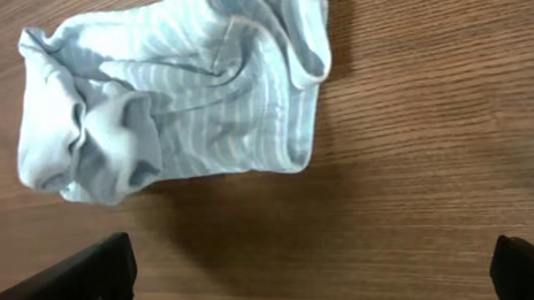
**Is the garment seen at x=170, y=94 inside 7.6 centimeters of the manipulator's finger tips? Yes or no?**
no

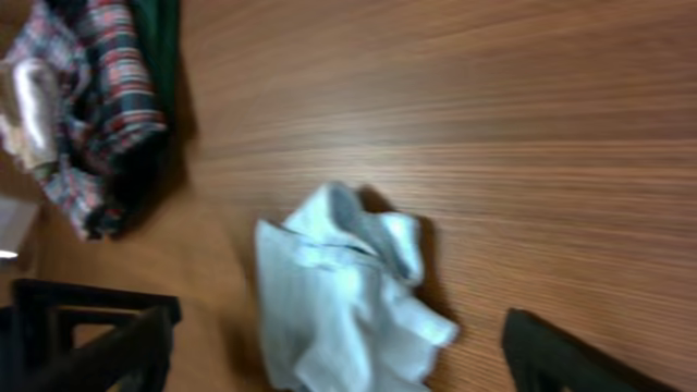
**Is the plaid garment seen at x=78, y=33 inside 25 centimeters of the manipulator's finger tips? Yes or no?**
no

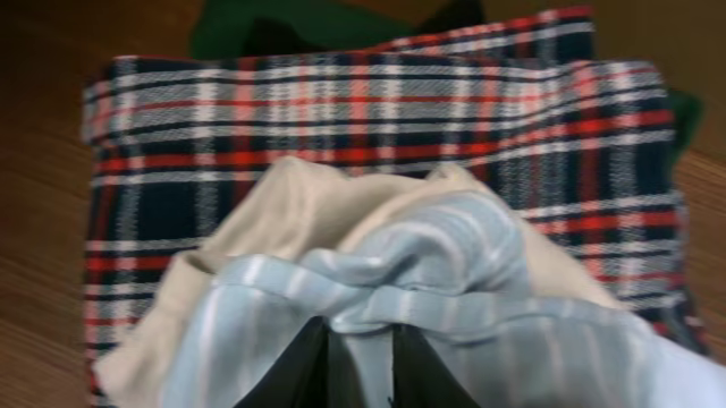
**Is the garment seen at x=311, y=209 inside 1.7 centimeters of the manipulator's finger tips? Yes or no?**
no

